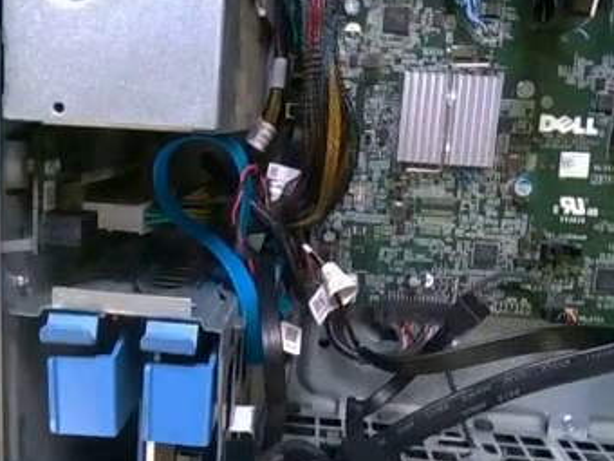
how far away is point (x=204, y=149) from the camera in this shot
I need it in millimetres. Reply in plain English.
Answer:
The camera is 277 millimeters from point (x=204, y=149).
Tell me which of point (x=390, y=199) and point (x=78, y=402) sits nearer to the lens. Reply in plain English.
Answer:
That would be point (x=78, y=402).
How far is point (x=452, y=165) from where the picture was taken? I need it in millimetres. Reply in plain English.
Answer:
341 millimeters from the camera.
Between point (x=215, y=53) and point (x=398, y=261), what's closest to the camera? Reply in plain English.
Answer:
Point (x=215, y=53), it seems.
